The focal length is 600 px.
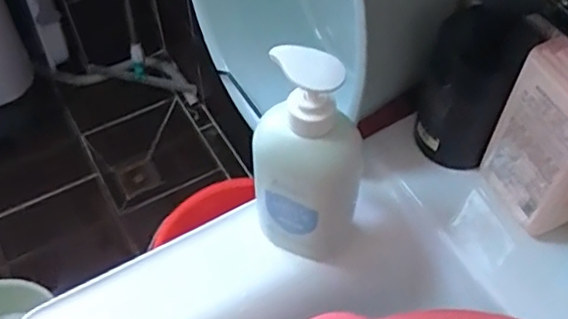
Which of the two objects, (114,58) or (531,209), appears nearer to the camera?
(531,209)

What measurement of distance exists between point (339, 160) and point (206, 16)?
432mm

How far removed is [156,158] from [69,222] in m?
0.293

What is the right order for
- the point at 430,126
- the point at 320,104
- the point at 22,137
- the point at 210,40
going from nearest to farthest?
the point at 320,104, the point at 430,126, the point at 210,40, the point at 22,137

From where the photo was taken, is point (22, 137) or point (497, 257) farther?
point (22, 137)

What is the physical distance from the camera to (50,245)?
5.270 ft

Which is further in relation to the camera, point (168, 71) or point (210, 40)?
point (168, 71)

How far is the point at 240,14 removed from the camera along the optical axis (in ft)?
2.662

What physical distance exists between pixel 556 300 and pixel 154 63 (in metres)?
1.616

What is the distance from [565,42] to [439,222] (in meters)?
0.219

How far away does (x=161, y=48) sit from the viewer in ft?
6.459

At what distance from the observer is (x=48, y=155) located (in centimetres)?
176.2

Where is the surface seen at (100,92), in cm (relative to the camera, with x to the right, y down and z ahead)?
(-57.5, -20.9, 189.3)

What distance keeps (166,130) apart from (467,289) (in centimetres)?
126.9

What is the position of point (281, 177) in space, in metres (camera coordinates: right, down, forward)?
(-0.002, 0.014, 0.484)

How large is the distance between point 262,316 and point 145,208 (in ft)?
3.720

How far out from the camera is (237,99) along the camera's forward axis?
2.648ft

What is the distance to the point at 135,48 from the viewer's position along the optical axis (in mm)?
1848

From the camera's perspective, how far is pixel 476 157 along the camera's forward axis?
587mm

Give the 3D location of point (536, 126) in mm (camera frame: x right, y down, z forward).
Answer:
(204, -27, 488)

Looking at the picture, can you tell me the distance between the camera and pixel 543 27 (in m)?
0.448

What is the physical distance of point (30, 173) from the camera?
5.667 ft

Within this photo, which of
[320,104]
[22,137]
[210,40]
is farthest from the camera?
[22,137]
